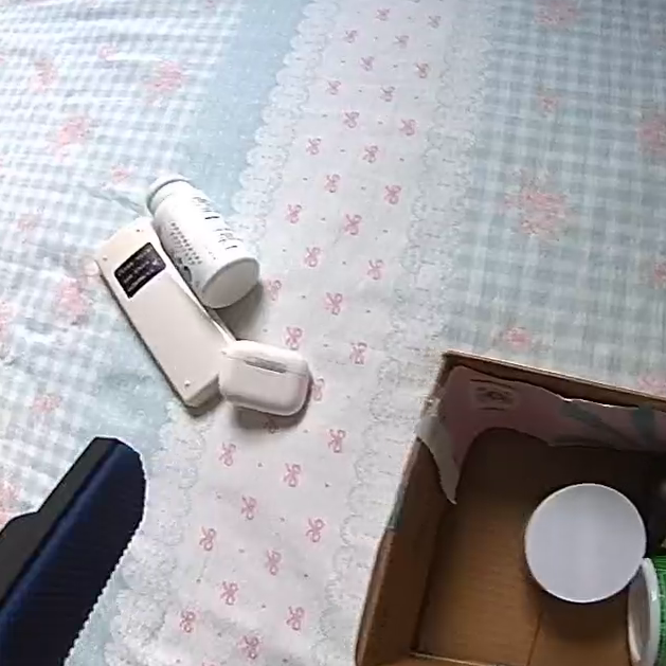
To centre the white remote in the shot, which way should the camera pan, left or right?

left

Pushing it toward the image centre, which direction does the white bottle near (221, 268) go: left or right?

right

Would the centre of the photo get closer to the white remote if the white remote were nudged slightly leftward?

no

